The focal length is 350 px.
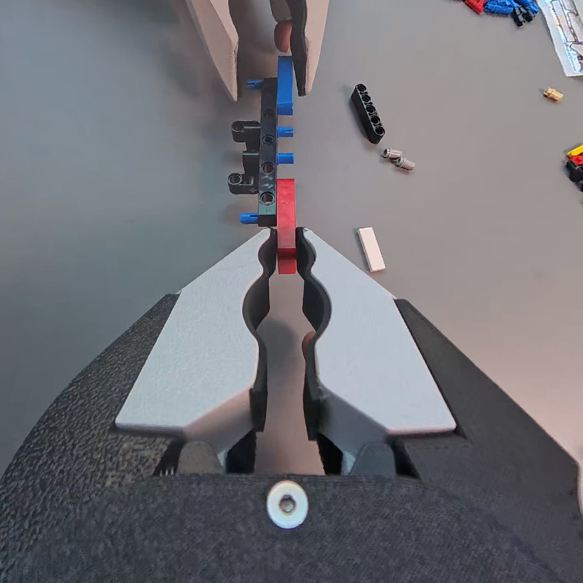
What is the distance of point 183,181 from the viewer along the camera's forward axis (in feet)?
0.564

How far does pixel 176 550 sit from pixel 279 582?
0.045 feet

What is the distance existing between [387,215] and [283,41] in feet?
0.390

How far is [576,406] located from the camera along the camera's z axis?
0.609 feet

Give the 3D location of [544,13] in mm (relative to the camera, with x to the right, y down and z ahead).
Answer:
(215, -238, 274)

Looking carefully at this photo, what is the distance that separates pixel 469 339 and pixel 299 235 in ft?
0.378

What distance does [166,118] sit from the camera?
0.179 meters

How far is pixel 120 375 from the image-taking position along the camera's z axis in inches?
2.94

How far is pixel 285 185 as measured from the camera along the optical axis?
0.145m

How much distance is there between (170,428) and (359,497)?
0.114 ft

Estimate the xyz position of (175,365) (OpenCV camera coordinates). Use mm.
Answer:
(-25, 15, 77)

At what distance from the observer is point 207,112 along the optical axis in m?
0.185

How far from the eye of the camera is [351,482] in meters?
0.055

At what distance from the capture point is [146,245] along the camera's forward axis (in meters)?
0.160

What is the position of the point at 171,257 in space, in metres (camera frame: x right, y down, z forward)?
(-0.057, -0.017, 0.161)

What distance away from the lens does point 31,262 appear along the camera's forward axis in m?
0.148

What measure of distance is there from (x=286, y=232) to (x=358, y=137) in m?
0.103
